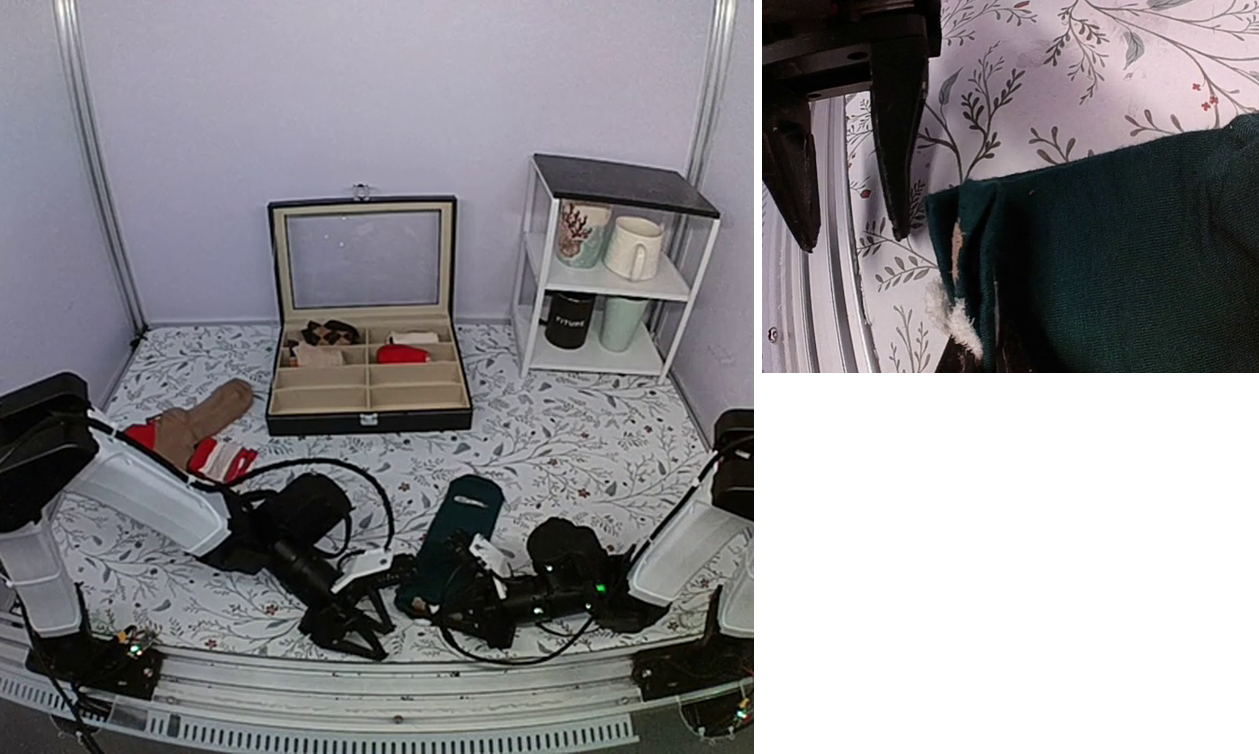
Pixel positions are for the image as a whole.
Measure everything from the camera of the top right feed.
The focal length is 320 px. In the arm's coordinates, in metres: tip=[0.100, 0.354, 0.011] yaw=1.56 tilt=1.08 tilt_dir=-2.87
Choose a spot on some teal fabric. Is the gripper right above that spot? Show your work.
Teal fabric: pixel (1130, 258)
Where the gripper would land: (996, 334)
Offset right in the image ≈ 0.048 m
Offset up in the image ≈ 0.016 m
Image right, in the arm's axes = (cos(yaw), sin(yaw)) = (cos(1.56), sin(1.56)) = (0.011, 1.000)
Image up, in the arm's axes = (-sin(yaw), cos(yaw)) = (-1.000, 0.011)
Move = offset right × image right + offset up × image up = 0.048 × (0.011, 1.000) + 0.016 × (-1.000, 0.011) = (-0.015, 0.048) m
New position = tip + move = (0.100, 0.354) + (-0.015, 0.048) = (0.085, 0.402) m
Distance to move = √((-0.015)² + 0.048²) = 0.050 m
Lined up (within 0.02 m)? 0.050 ≥ 0.02, so no
